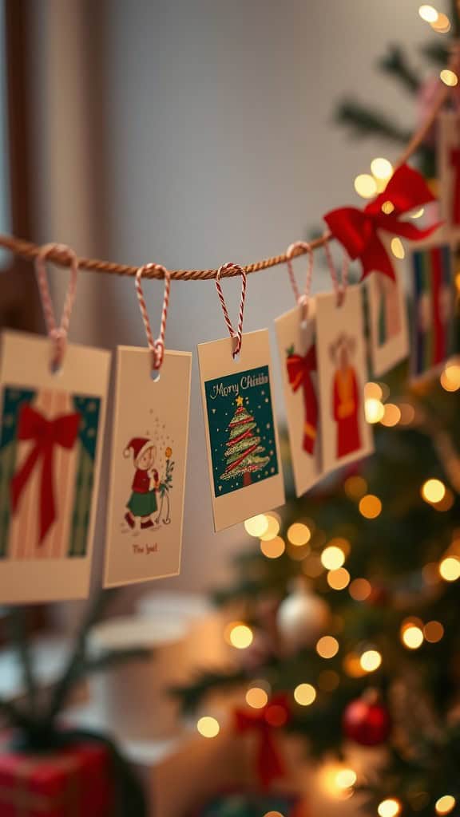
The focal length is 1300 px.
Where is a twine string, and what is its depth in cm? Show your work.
Position in the image: (46, 297)
Edges: (55, 243), (58, 368)
Size in pixels = sqrt((58 - 55)**2 + (368 - 243)**2) = 125 px
True size ~ 5.6 cm
Distance from the camera = focal length * true size / size in pixels = 1300 * 5.6 / 125 = 58.2 cm
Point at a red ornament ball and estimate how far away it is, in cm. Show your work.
Position in the image: (366, 722)
Edges: (347, 706), (386, 739)
Size in pixels = sqrt((386 - 347)**2 + (739 - 706)**2) = 51 px
True size ~ 4.4 cm
Distance from the camera = focal length * true size / size in pixels = 1300 * 4.4 / 51 = 112.2 cm
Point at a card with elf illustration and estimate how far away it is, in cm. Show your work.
Position in the image: (147, 467)
Edges: (139, 580), (151, 353)
Size in pixels = sqrt((151 - 139)**2 + (580 - 353)**2) = 227 px
True size ~ 11.1 cm
Distance from the camera = focal length * true size / size in pixels = 1300 * 11.1 / 227 = 63.6 cm
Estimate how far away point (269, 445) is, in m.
0.72
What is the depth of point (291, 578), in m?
1.35
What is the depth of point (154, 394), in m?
0.64
